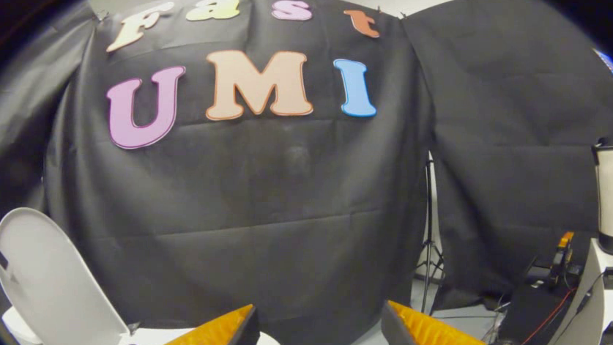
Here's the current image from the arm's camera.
The distance from the camera to the spot at pixel 209,159 is 747 millimetres.
From the lens, the spot at pixel 294,99 is about 834 millimetres away.
Of the spot at pixel 217,316 and the spot at pixel 491,302, the shallower in depth is the spot at pixel 217,316.
Measured from the camera, the spot at pixel 228,286 is 704 millimetres away.
The range from the camera to the spot at pixel 205,119 is 746 millimetres.
The z-distance from the camera to the spot at pixel 310,91 is 870 millimetres.
